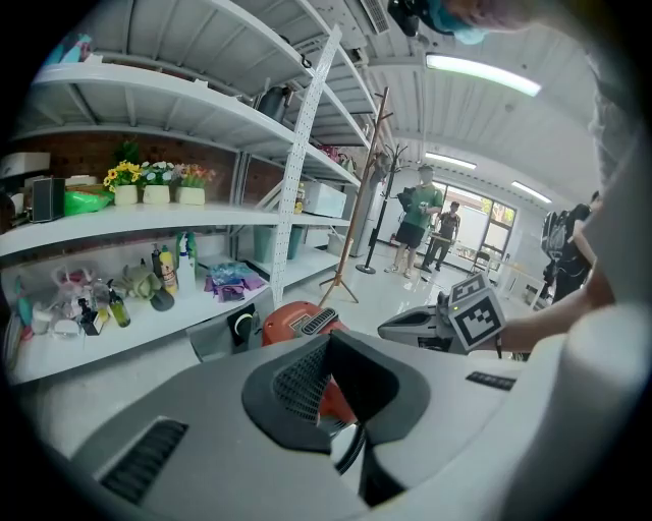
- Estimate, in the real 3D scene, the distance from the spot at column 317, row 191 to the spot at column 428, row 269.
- Just about 2.875 m.
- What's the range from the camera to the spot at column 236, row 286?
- Roughly 0.717 m.
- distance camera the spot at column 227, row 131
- The depth is 0.581 m.
